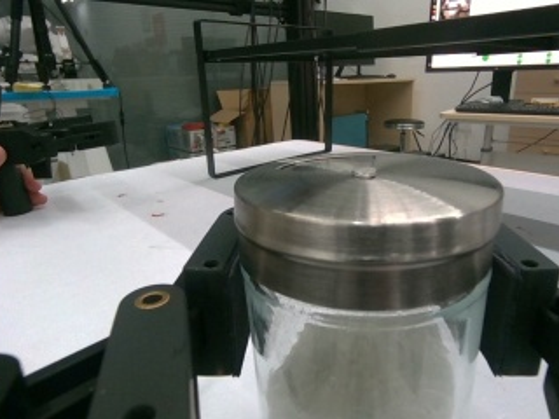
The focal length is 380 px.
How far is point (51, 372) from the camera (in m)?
0.06
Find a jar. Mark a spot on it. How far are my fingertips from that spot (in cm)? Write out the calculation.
Where the fingertips would meet: pixel (345, 231), depth ≈ 11.2 cm
Jar: pixel (369, 226), depth ≈ 6.1 cm
Ahead = object depth − fingertip depth = 6.1 − 11.2 = -5.1 cm
Right of the fingertips ≈ 0.0 cm
Down from the fingertips ≈ -0.4 cm
Distance = √(ahead² + right² + down²) = √((-5.1)² + 0.0² + (-0.4)²) = 5.1 cm
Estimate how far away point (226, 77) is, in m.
4.21
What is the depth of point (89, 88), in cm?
156.8
